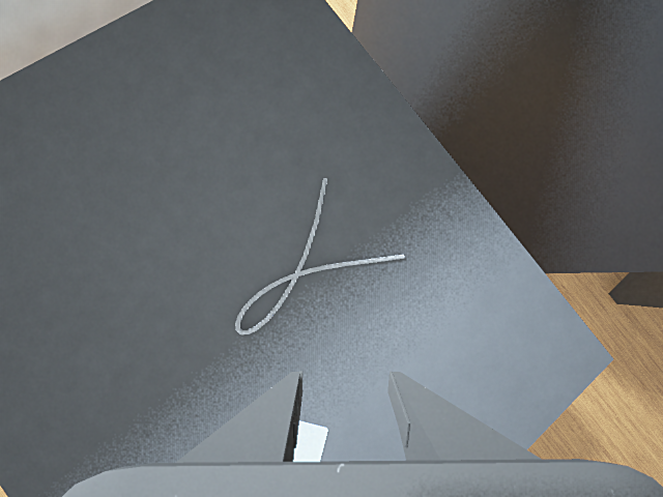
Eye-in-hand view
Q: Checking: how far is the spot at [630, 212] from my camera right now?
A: Approximately 448 mm
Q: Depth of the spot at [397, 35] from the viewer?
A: Approximately 609 mm
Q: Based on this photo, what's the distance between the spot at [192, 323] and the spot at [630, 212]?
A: Approximately 731 mm
